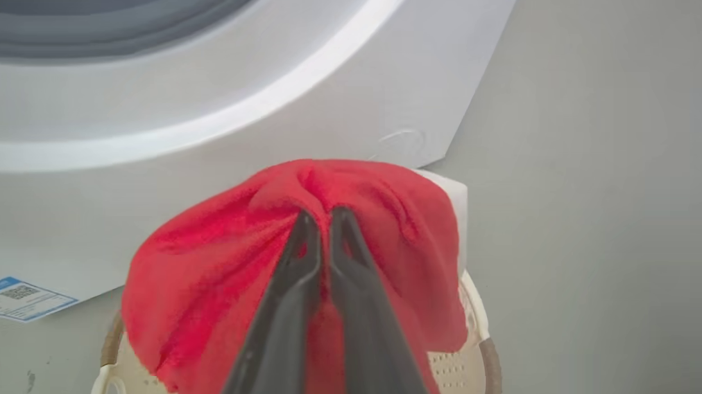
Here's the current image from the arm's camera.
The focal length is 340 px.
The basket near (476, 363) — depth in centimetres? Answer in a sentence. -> It's roughly 29.8 cm from the lens.
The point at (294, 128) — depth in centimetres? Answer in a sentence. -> It's roughly 31.4 cm from the lens.
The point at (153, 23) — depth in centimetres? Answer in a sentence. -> It's roughly 20.6 cm from the lens.
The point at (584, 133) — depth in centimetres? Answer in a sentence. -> It's roughly 57.0 cm from the lens.
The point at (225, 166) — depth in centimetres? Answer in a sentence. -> It's roughly 31.7 cm from the lens.
